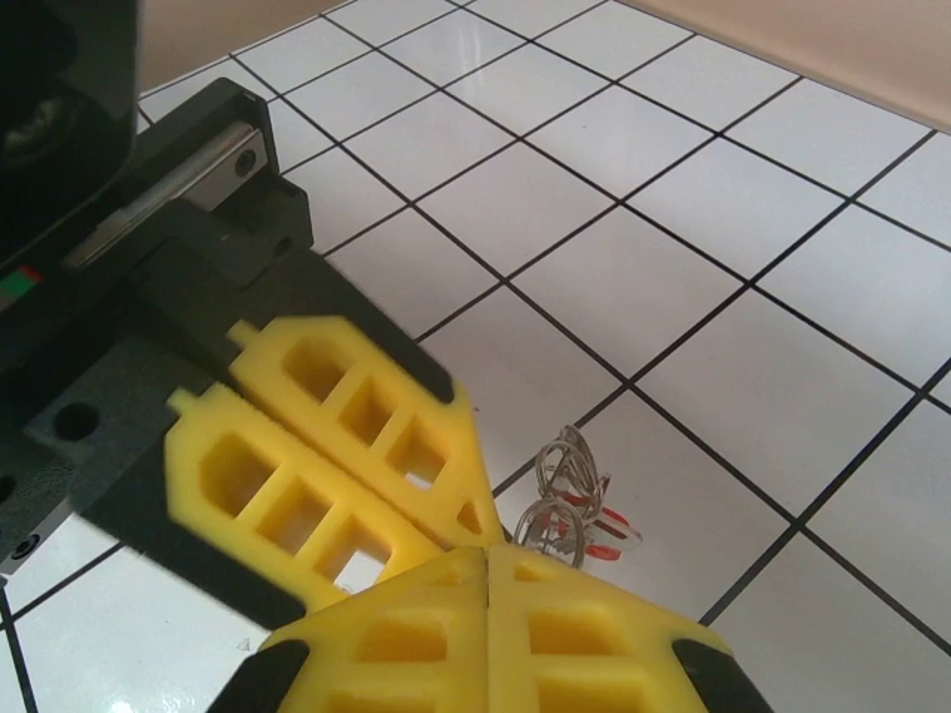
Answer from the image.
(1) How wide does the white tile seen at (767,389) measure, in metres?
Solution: 0.095 m.
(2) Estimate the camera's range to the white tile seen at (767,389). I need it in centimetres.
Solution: 29.5 cm.
